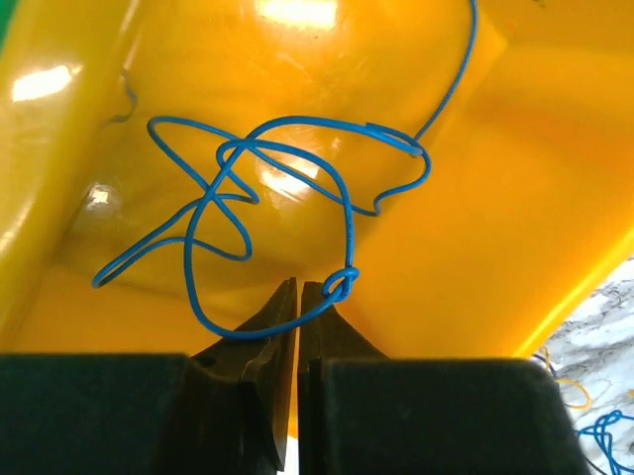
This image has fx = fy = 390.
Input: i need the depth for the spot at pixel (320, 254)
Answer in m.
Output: 0.158 metres
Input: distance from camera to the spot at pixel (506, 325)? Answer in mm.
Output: 103 millimetres
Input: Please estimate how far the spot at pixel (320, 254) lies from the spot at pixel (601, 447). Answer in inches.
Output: 15.3 inches
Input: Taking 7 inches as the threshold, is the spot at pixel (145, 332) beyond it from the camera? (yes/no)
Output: no
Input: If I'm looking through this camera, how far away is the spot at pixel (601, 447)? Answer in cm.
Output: 36.6 centimetres
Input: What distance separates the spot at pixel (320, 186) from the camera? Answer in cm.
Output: 14.4 centimetres
